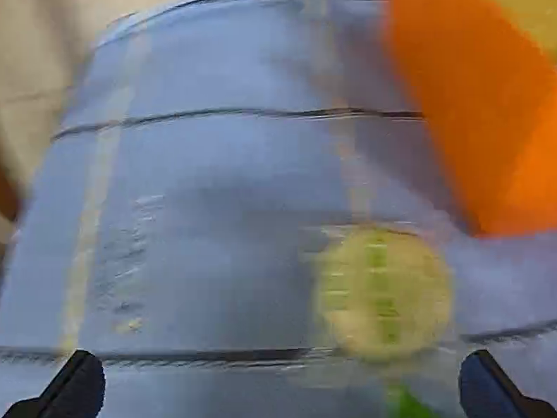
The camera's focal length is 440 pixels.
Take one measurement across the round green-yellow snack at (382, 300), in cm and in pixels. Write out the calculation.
True size ≈ 6.1 cm
Endpoints: (380, 361), (386, 226)
Size in pixels = √((386 - 380)² + (361 - 226)²) = 135 px
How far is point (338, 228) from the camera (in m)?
0.23
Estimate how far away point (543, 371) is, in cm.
17.9
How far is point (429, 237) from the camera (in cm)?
22.2
